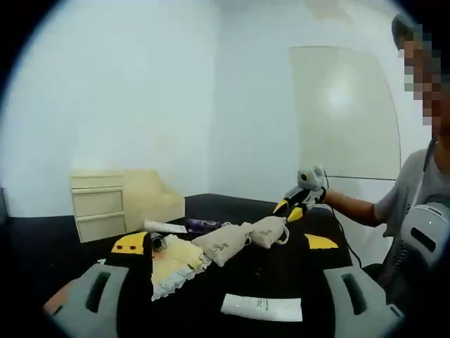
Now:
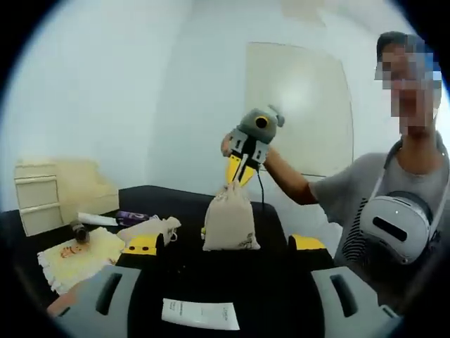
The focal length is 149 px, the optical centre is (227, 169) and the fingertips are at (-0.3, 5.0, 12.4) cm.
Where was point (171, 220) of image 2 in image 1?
[245, 226]
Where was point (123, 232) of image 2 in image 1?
[198, 239]
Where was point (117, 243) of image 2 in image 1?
[194, 250]
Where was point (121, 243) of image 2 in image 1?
[198, 249]
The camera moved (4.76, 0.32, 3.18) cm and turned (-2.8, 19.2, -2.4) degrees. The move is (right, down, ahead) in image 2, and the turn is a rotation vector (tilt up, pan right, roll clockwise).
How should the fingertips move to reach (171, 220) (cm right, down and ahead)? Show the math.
Same point in image 1: (245, 226)
Lens distortion: too large to triangulate
Depth by eye: about 27.0 cm
Right of the camera: about -11.3 cm
Down from the camera: about 10.3 cm
From the fingertips = (right, down, depth) - fingertips = (-11.3, 10.3, 27.0) - (-0.3, 5.0, 12.4) = (-11.0, 5.3, 14.6) cm
Between the fingers? no
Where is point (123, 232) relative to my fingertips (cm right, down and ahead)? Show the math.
Same point in image 1: (198, 239)
Lens distortion: too large to triangulate
Depth by eye: about 20.6 cm
Right of the camera: about -19.2 cm
Down from the camera: about 11.6 cm
From the fingertips = (right, down, depth) - fingertips = (-19.2, 11.6, 20.6) - (-0.3, 5.0, 12.4) = (-18.9, 6.6, 8.2) cm
Between the fingers? no
